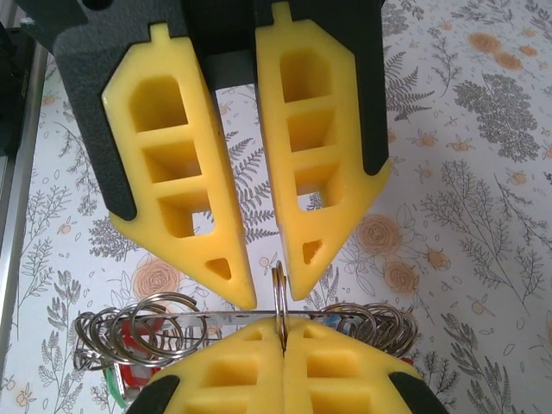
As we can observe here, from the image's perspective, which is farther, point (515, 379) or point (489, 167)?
point (489, 167)

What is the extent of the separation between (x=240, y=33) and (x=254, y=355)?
0.278ft

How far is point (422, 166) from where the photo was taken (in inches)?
13.36

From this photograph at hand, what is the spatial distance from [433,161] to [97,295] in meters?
0.336

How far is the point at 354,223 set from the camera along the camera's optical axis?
0.081 metres

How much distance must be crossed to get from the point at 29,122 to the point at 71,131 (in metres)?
0.050

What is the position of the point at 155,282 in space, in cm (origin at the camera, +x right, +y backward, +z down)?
(-10.2, -27.8, 6.3)

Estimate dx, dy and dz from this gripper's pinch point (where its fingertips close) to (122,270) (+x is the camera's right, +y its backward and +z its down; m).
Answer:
(-0.133, -0.190, 0.018)

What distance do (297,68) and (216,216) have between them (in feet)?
0.124

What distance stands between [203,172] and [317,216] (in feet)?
0.091

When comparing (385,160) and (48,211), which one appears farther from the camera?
(48,211)

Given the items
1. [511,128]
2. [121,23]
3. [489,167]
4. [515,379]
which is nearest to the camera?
[121,23]

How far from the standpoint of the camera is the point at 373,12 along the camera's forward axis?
0.070 m

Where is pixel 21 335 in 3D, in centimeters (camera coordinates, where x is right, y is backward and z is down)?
(-19.8, -25.7, 9.9)

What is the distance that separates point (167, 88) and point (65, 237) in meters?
0.283

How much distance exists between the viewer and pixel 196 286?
10.88 inches

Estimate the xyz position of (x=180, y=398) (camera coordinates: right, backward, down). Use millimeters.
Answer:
(-17, -57, 33)

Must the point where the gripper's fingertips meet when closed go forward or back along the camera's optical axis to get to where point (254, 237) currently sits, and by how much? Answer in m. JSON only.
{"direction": "forward", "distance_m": 0.206}

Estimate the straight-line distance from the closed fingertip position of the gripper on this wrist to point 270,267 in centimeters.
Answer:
19.4

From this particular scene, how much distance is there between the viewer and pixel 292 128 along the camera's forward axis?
7.6 cm

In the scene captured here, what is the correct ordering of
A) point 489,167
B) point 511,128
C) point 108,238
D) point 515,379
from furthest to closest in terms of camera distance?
point 511,128, point 489,167, point 108,238, point 515,379

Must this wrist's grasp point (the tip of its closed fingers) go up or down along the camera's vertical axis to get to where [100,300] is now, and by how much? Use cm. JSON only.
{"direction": "down", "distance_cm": 4.0}

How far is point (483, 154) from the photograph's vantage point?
0.349 meters

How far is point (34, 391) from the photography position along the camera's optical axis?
23.9 centimetres

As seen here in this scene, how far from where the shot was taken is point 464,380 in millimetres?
247

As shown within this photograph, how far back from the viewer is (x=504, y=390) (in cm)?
24.5
